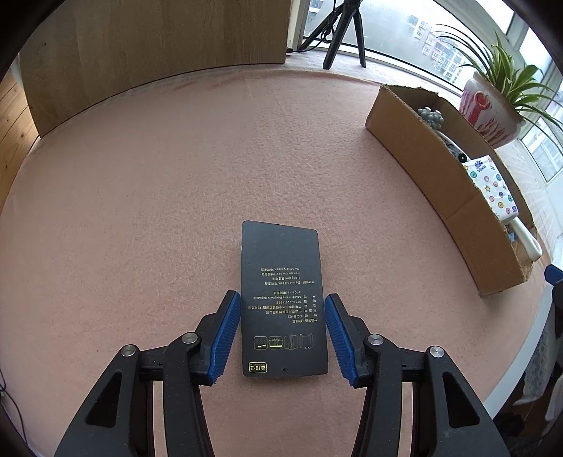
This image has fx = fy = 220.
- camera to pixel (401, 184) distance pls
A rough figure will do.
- Somewhere near 0.22 m.
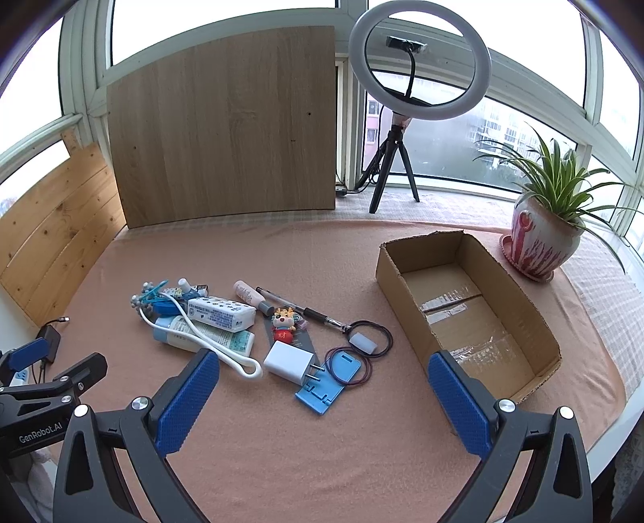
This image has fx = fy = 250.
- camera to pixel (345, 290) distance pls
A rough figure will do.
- Somewhere near 0.36 m.
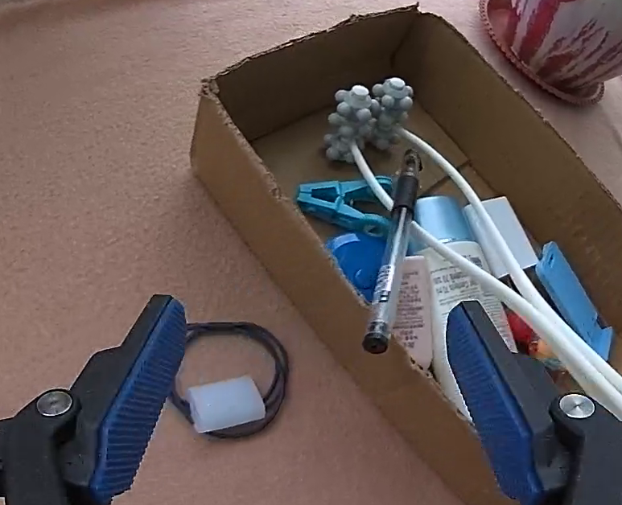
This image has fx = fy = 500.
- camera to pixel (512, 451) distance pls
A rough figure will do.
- Somewhere near 0.08 m.
